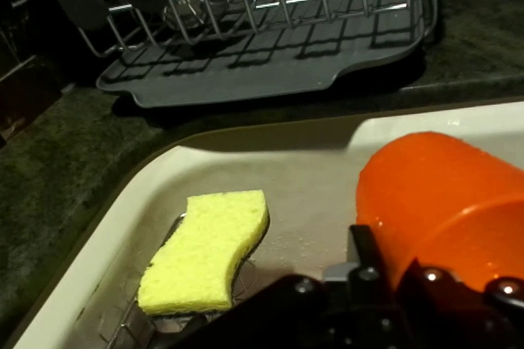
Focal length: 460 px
Ranking the objects by how close they appear to the image's bottom edge, closest first, does the orange cup rank above the yellow sponge?
no
If I want a cropped picture showing the yellow sponge without the orange cup, should I cut from the left or right side?
right
Measuring distance in pixels from the image's bottom edge, which of the yellow sponge or the orange cup is farther?
the orange cup
After swapping the positions of the yellow sponge and the orange cup in an editor, which side of the orange cup is the yellow sponge on, right or left?
right
If a lamp at the camera lit two equally pale objects, which would get less light, the orange cup or the yellow sponge?
the yellow sponge
If a point cloud filter discards everything beyond a cutoff distance, which of the yellow sponge or the orange cup could survive while the other is cut?
the orange cup
